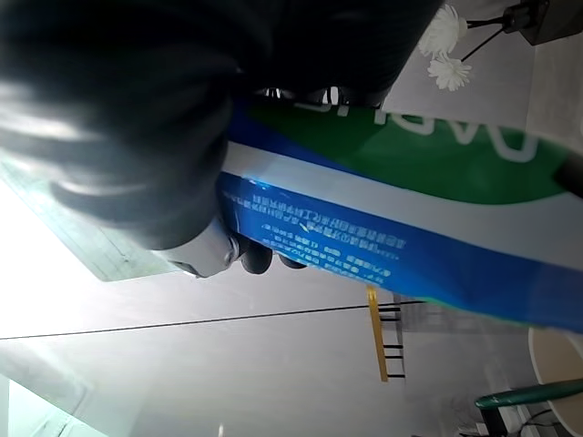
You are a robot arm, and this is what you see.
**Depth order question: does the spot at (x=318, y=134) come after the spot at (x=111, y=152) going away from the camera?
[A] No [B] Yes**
[B] Yes

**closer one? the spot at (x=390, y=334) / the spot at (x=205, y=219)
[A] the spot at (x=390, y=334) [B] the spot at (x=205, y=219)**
[B] the spot at (x=205, y=219)

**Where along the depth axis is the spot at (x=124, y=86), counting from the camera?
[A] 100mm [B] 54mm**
[B] 54mm

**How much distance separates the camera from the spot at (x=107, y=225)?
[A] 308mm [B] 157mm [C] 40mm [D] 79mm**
[D] 79mm

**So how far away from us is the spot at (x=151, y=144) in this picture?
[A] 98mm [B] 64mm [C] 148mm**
[B] 64mm

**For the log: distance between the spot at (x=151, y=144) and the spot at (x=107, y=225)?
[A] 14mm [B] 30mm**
[B] 30mm

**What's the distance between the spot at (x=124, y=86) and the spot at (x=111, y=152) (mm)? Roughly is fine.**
14mm

